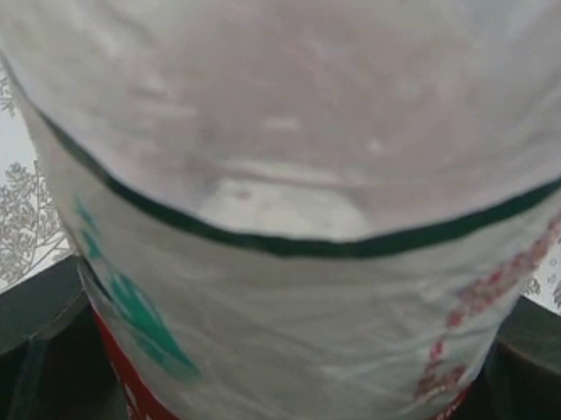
| proximity winner the surface at <159, 54> vs the surface at <26, 215> | The surface at <159, 54>. |
| Distance (the surface at <362, 166>, the surface at <159, 54>) | 1.8 cm. |
| farther from lens, the surface at <362, 166> or the surface at <470, 393> | The surface at <470, 393>. |
